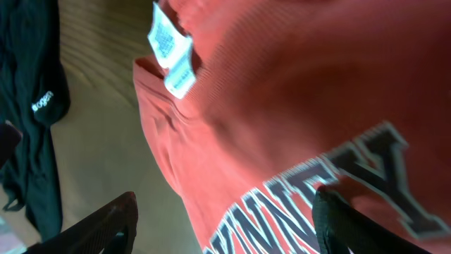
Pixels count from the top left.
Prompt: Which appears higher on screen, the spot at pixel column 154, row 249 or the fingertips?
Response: The fingertips

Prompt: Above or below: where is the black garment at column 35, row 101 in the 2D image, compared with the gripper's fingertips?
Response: Above

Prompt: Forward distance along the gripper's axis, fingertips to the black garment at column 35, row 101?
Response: ~21.3 centimeters

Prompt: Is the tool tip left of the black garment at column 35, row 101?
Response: No

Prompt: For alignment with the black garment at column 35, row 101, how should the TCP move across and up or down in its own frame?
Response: 25.1 centimeters to the left / 2.5 centimeters down

